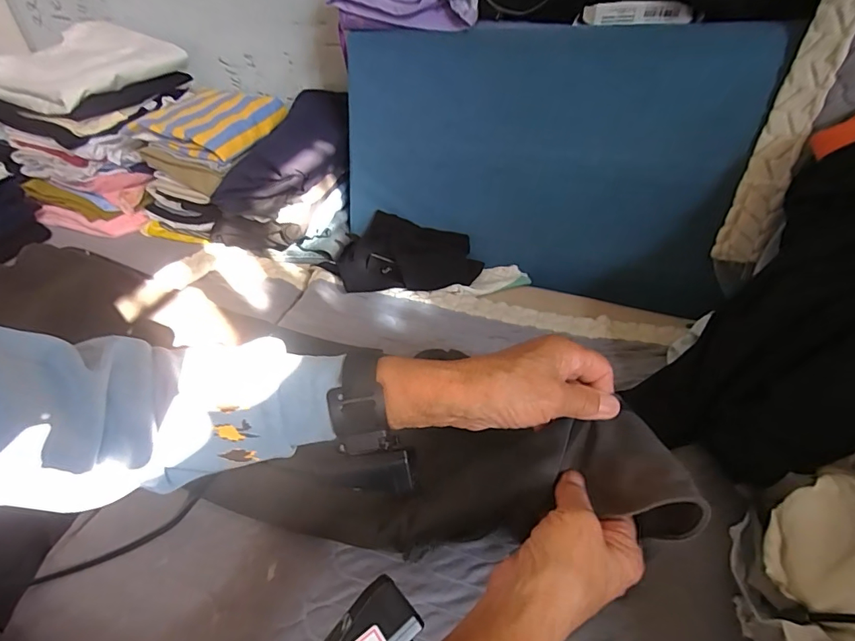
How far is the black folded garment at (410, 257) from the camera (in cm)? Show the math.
Opposite edges: (336, 267), (484, 265)
Physical span ≈ 23.2 cm
Apparent span = √((484 − 336)² + (267 − 265)²) = 148 px
Focal length ≈ 460 px
Distance from the camera = focal length × physical span / apparent span = 460 × 23.2 / 148 = 72.1 cm
